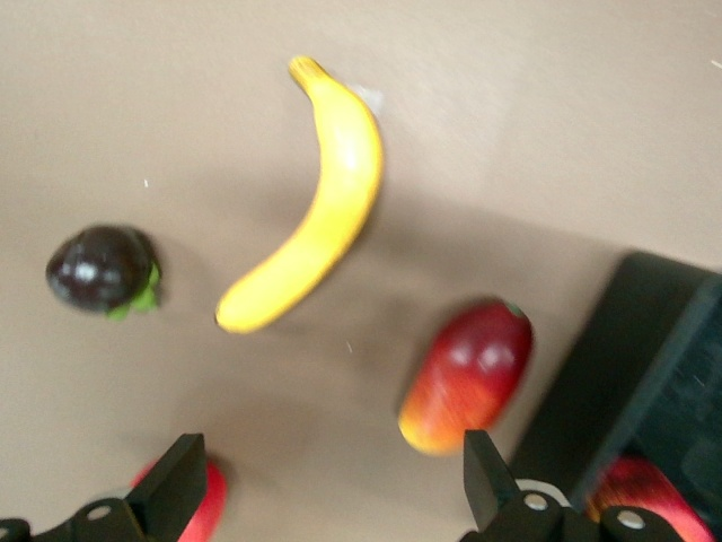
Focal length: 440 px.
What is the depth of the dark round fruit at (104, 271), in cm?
30.0
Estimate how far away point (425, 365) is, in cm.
29.1
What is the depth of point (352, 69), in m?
0.277
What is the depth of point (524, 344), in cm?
27.0
